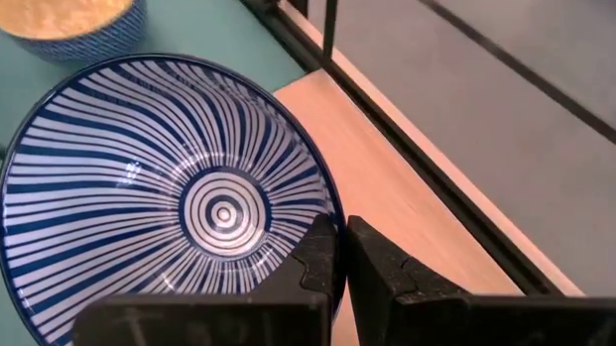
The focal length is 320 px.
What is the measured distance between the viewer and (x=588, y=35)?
161.5 cm

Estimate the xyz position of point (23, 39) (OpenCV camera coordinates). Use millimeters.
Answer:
(-226, -106, 253)

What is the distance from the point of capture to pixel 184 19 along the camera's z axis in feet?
1.11

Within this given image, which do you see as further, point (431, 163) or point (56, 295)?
point (431, 163)

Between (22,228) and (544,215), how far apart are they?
1.42 m

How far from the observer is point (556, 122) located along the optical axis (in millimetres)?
1355

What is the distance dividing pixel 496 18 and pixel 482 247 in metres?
1.87

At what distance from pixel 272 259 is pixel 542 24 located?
210.1 centimetres

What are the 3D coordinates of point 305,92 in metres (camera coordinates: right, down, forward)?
(-0.002, -0.065, 0.259)

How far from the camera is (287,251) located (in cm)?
13.2

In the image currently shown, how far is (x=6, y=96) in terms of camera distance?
285 mm

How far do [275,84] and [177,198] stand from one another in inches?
7.44

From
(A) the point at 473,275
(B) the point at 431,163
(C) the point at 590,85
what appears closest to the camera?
(A) the point at 473,275

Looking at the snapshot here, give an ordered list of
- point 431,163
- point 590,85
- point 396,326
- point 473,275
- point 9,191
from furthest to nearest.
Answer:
point 590,85, point 431,163, point 473,275, point 9,191, point 396,326

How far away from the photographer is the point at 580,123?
4.456 ft

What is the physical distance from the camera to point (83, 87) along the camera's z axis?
0.390 ft

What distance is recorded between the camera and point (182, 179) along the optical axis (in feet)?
0.46

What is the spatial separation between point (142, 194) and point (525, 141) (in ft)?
4.98

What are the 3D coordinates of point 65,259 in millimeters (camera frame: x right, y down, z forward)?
(-93, 33, 121)

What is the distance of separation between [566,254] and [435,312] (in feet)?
4.53

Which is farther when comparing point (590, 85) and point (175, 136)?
point (590, 85)

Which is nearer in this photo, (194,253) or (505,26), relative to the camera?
(194,253)

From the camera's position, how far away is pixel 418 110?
4.415 feet
